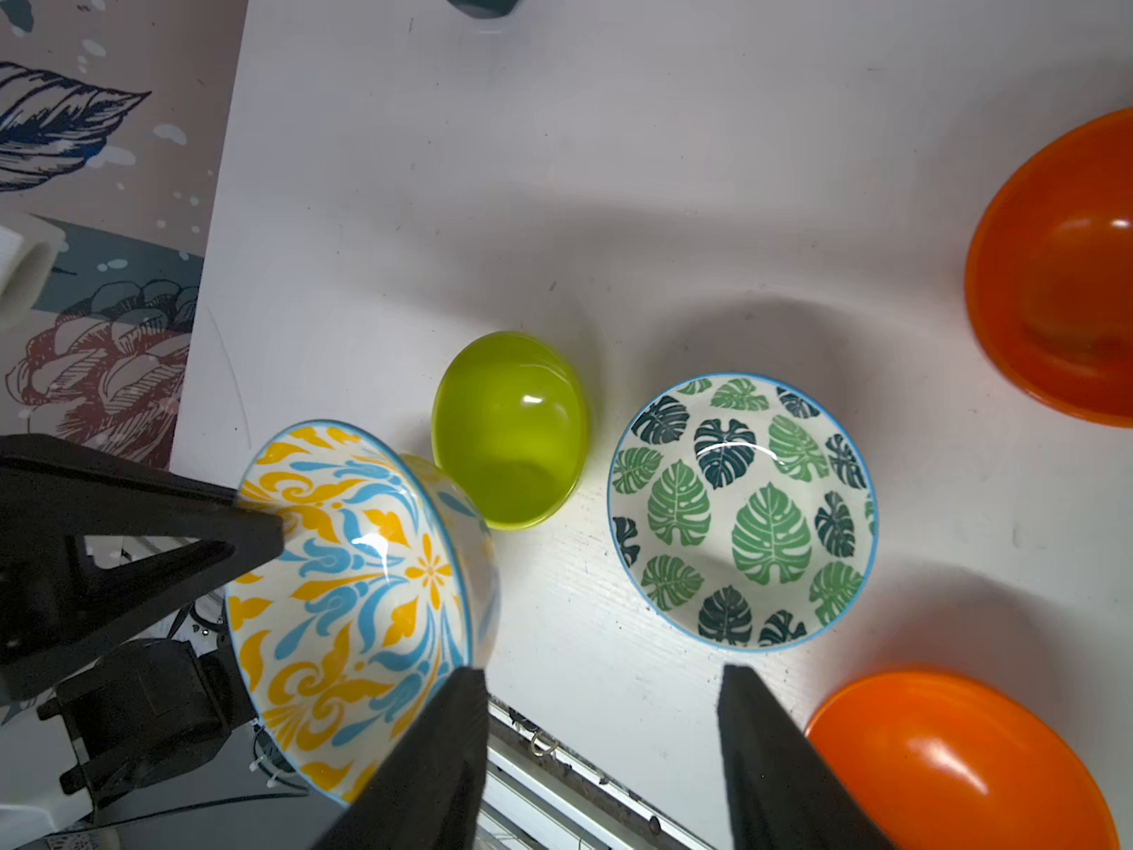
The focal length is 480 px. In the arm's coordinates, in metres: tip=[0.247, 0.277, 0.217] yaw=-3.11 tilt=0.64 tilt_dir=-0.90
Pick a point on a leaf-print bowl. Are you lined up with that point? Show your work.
Leaf-print bowl: at (742, 508)
Where the gripper would land if lowered straight down: (734, 534)
Gap right in the image ≈ 0.004 m
Gap up in the image ≈ 0.014 m
Image right, in the arm's axes = (cos(yaw), sin(yaw)) = (cos(-3.11), sin(-3.11)) = (-1.000, -0.032)
Image up, in the arm's axes = (-sin(yaw), cos(yaw)) = (0.032, -1.000)
Move = gap right × image right + gap up × image up = 0.004 × (-1.000, -0.032) + 0.014 × (0.032, -1.000) = (-0.004, -0.014) m
Goal = tip + move = (0.247, 0.277) + (-0.004, -0.014) = (0.243, 0.263) m
Distance to move = √((-0.004)² + (-0.014)²) = 0.015 m
Lined up (within 0.02 m)? 0.015 < 0.02, so yes
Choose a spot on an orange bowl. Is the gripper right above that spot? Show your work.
Orange bowl: at (1124, 263)
Where the gripper would land if lowered straight down: (734, 534)
Gap right in the image ≈ 0.167 m
Gap up in the image ≈ 0.122 m
Image right, in the arm's axes = (cos(yaw), sin(yaw)) = (cos(-3.11), sin(-3.11)) = (-1.000, -0.032)
Image up, in the arm's axes = (-sin(yaw), cos(yaw)) = (0.032, -1.000)
Move = gap right × image right + gap up × image up = 0.167 × (-1.000, -0.032) + 0.122 × (0.032, -1.000) = (-0.163, -0.127) m
Goal = tip + move = (0.247, 0.277) + (-0.163, -0.127) = (0.084, 0.150) m
Distance to move = √((-0.163)² + (-0.127)²) = 0.207 m
Lined up (within 0.02 m)? 0.207 ≥ 0.02, so no
